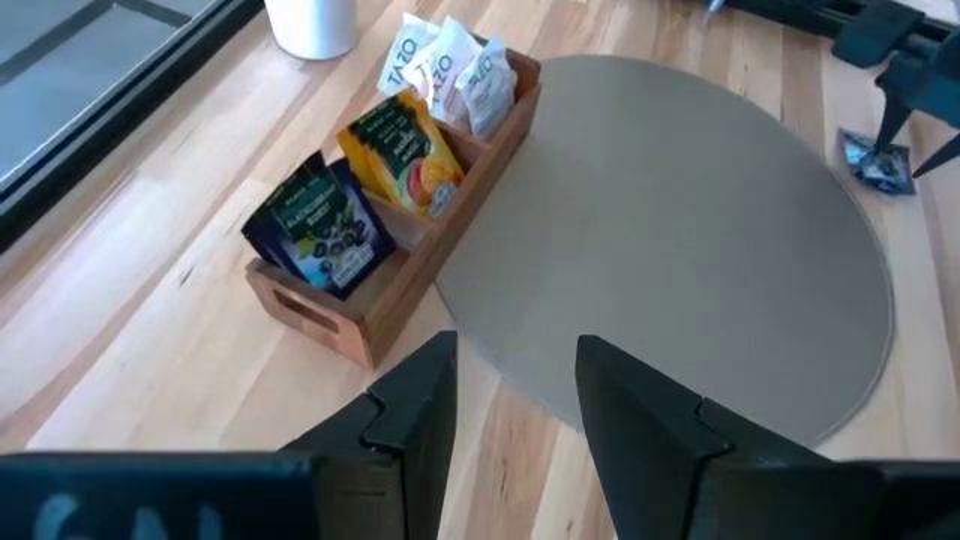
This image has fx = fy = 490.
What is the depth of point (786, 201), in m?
0.413
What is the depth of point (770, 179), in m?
0.425
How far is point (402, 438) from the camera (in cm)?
6.1
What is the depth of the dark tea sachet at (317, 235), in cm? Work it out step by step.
True size ~ 5.9 cm
Edges: (285, 268), (361, 192)
Apparent size = sqrt((361 - 285)**2 + (268 - 192)**2) = 107 px
Distance = focal length * true size / apparent size = 490 * 5.9 / 107 = 27.0 cm
